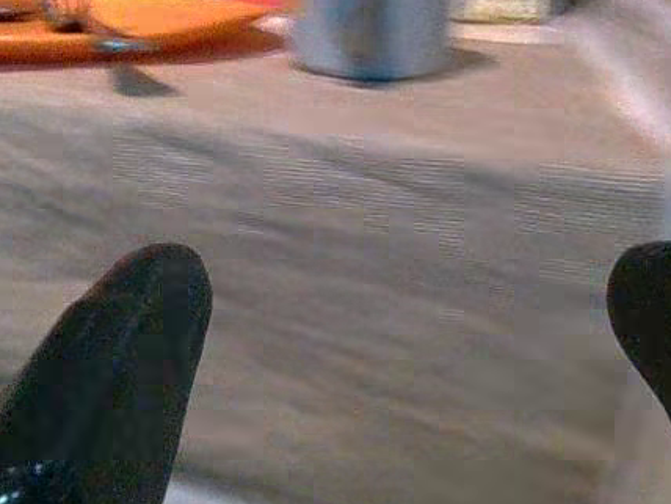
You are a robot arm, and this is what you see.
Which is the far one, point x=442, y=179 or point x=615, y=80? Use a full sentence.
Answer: As for point x=442, y=179 and point x=615, y=80, the farther away is point x=615, y=80.
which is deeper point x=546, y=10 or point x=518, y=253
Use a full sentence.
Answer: Comparing how far point x=546, y=10 and point x=518, y=253 are from the camera, the farther is point x=546, y=10.
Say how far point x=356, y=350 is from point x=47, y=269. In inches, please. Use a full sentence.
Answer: Between point x=356, y=350 and point x=47, y=269, the distance is 5.1 inches.
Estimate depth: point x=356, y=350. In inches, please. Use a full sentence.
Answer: Point x=356, y=350 is at a depth of 9.3 inches.
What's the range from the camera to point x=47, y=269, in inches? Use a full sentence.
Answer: In camera coordinates, point x=47, y=269 has a depth of 10.2 inches.
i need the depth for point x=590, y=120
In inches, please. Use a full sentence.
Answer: The distance between the lens and point x=590, y=120 is 8.6 inches.
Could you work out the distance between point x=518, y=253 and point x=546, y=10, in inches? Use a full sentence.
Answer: The estimated distance from point x=546, y=10 to point x=518, y=253 is 14.9 inches.
